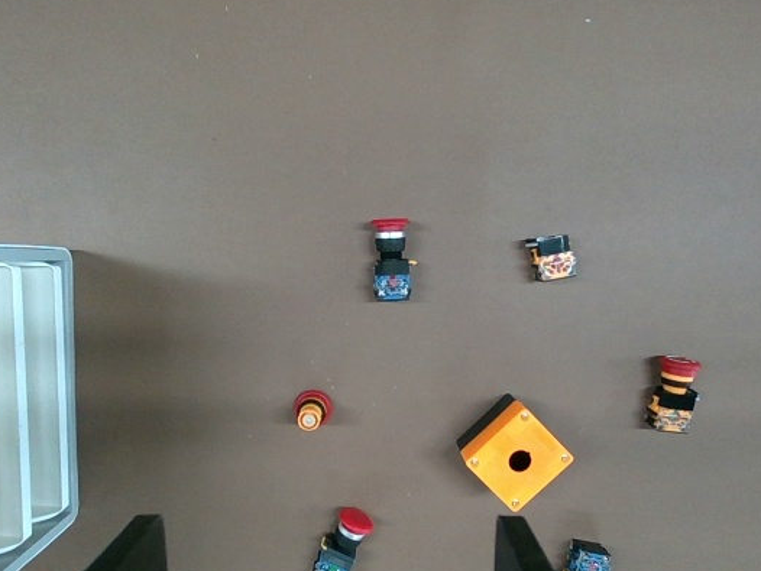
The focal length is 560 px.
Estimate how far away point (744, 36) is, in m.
0.534
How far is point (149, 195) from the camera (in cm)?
54.5
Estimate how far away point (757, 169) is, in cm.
55.3
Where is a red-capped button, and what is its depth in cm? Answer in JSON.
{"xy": [355, 521], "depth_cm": 57.7}
